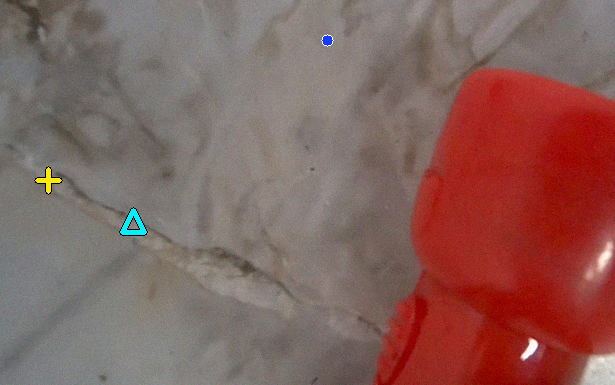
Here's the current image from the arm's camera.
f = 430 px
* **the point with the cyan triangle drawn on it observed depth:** 116 millimetres
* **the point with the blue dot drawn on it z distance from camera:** 99 millimetres
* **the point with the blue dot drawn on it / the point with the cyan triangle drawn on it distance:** 61 millimetres
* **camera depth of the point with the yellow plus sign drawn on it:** 122 millimetres
